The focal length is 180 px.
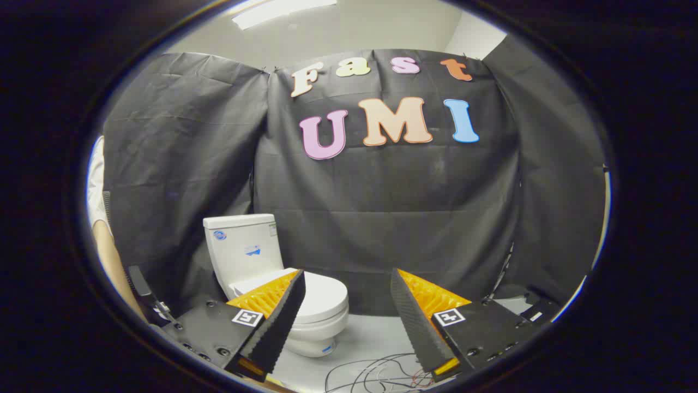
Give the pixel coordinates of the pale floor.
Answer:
(371,338)

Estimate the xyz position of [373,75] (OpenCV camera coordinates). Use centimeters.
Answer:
(11.6, -84.0, 76.2)

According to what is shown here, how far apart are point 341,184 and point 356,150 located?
20.9cm

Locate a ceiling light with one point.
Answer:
[278,10]

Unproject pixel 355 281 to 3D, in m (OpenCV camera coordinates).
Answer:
(0.009, 0.475, 0.872)

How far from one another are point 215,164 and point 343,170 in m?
0.697

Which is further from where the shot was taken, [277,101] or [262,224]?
[277,101]

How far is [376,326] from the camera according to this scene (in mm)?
623

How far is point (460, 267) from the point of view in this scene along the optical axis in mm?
735

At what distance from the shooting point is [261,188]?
0.974m

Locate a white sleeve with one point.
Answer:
[97, 186]

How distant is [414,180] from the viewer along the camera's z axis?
2.593 feet

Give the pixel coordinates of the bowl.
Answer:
(316, 335)

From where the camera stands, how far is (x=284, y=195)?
3.134 feet

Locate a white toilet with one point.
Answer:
(270, 274)

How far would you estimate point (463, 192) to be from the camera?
740 mm

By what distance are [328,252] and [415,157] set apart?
0.697 meters

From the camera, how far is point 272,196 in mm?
965

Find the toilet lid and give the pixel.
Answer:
(325,298)

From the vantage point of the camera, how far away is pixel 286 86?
0.936 metres

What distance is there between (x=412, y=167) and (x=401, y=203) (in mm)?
204

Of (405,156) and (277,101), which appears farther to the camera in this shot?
(277,101)

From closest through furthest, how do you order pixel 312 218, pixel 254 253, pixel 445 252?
pixel 254 253 → pixel 445 252 → pixel 312 218
